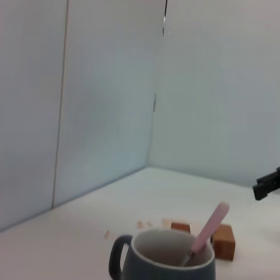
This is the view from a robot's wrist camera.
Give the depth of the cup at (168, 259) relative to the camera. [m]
Approximately 0.350m.
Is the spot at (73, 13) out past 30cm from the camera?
Yep.
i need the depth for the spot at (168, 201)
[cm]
Approximately 72.3cm.
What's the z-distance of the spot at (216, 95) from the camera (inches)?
Approximately 35.6in.
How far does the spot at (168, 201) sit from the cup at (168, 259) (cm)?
Approximately 37.4cm.
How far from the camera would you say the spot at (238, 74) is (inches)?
Approximately 34.6in.
